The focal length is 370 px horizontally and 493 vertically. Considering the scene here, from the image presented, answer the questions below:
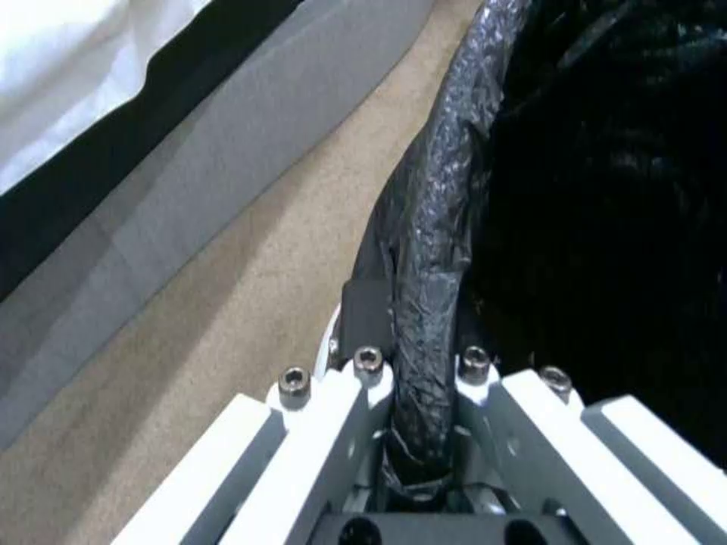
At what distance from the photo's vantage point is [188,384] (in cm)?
47.8

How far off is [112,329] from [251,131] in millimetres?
287

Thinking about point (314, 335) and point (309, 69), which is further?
point (309, 69)

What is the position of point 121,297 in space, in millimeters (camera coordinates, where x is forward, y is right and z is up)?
(488, -325, -25)

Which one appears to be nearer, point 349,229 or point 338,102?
point 349,229

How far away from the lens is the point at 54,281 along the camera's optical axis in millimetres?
401

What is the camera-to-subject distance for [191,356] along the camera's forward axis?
0.497 m

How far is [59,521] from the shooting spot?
0.401 meters

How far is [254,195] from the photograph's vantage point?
627mm

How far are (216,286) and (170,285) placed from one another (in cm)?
6.8

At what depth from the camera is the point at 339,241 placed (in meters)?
0.598

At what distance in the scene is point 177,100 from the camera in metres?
0.421

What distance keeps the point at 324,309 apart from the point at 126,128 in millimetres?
290

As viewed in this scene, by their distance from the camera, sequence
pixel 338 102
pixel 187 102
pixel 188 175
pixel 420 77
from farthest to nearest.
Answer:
pixel 420 77 > pixel 338 102 > pixel 188 175 > pixel 187 102

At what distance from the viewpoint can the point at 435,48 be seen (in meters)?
0.885

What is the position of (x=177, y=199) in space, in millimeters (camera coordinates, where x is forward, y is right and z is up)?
(501, -256, 75)

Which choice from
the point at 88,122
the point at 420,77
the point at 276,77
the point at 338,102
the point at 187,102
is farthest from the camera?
the point at 420,77

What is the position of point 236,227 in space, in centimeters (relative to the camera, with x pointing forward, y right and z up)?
(60.7, -21.0, 5.6)

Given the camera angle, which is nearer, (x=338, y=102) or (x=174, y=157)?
(x=174, y=157)

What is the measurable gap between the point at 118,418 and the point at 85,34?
0.345 meters

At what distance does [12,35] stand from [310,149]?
1.602 feet

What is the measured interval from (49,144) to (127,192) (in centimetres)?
15.9

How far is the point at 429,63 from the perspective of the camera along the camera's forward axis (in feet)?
2.797
